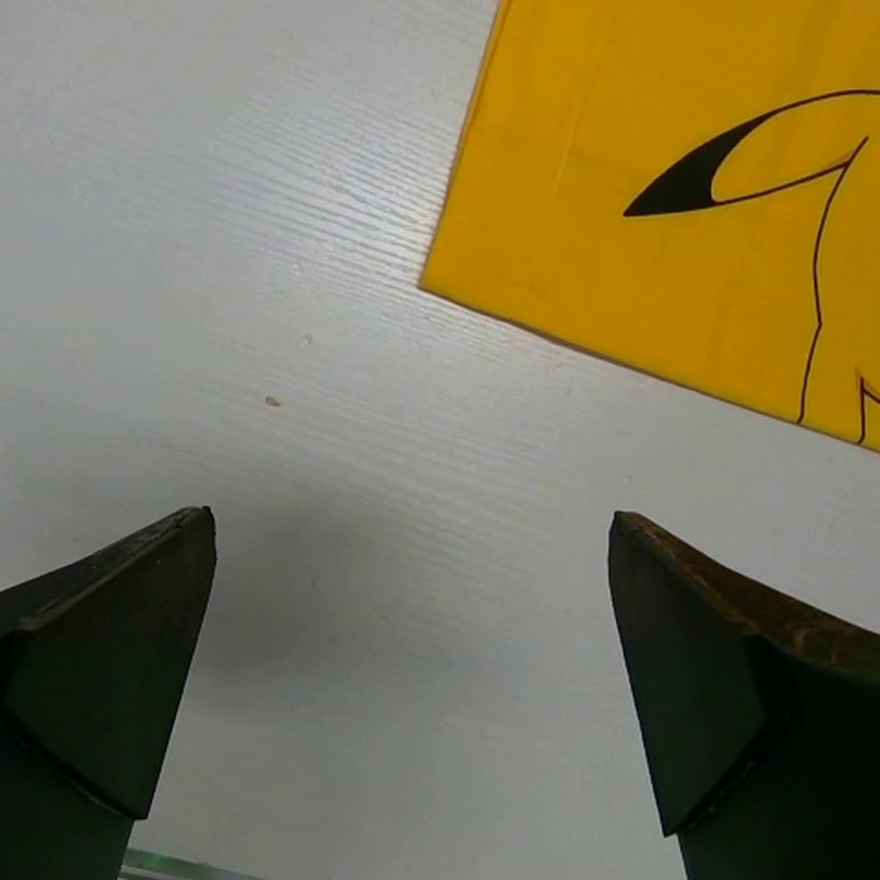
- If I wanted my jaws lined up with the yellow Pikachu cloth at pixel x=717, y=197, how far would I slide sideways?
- Right 0.125 m
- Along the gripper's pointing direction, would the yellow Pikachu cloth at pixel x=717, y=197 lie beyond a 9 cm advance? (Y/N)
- Y
